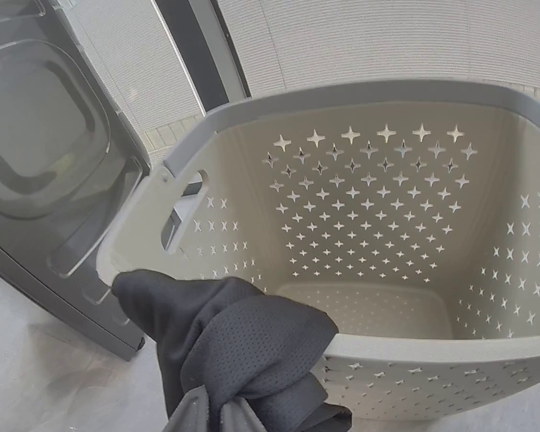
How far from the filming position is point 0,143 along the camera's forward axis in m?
0.21

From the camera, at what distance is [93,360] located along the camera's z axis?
425 mm

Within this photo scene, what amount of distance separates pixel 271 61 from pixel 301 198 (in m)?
0.43

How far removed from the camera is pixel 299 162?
0.32 m

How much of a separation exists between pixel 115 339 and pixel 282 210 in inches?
15.19

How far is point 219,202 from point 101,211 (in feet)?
0.82

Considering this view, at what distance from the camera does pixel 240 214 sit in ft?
1.13

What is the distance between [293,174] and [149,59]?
0.57 meters

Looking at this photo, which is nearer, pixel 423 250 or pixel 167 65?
pixel 423 250

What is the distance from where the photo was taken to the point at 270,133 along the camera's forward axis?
30.2 cm

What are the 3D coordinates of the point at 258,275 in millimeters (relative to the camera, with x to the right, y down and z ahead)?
(-17, 98, 403)

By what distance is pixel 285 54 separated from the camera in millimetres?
575

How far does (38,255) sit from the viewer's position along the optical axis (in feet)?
0.82

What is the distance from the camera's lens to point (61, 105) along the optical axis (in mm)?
310

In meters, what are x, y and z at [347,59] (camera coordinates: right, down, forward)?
(0.197, -0.376, 0.566)

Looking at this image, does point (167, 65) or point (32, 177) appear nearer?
point (32, 177)
